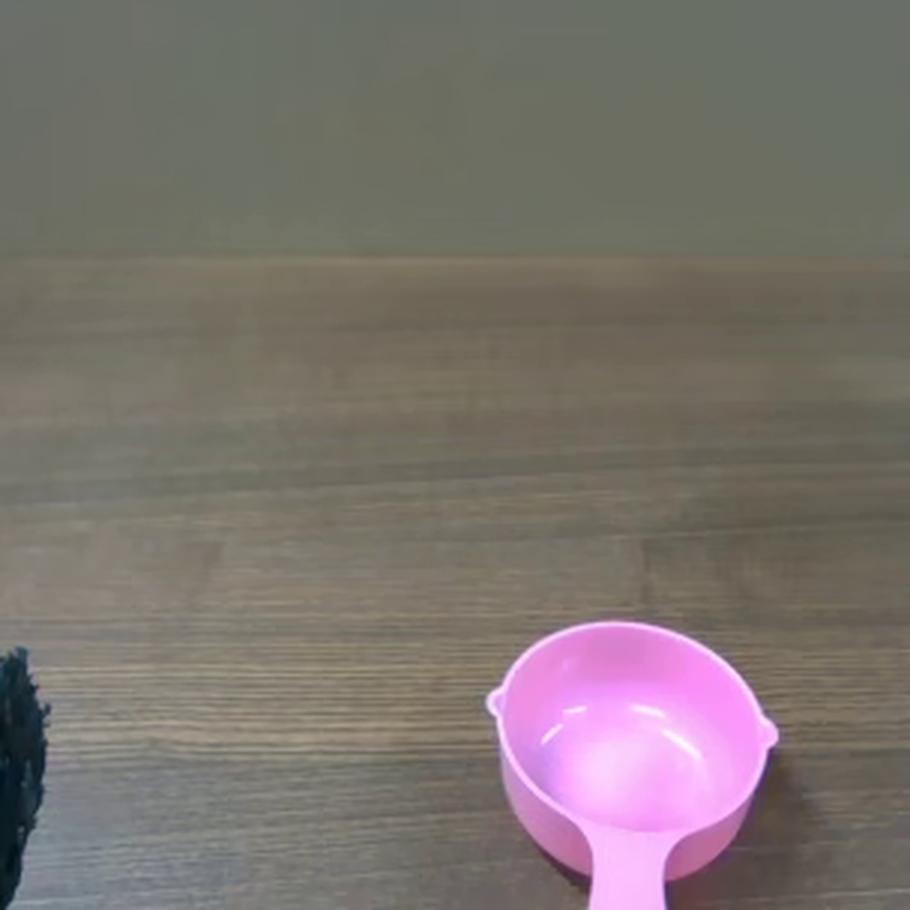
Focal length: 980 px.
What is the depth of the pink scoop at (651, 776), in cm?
26.1
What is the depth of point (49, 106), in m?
0.555
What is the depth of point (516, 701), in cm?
27.2
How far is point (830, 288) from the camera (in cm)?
58.7
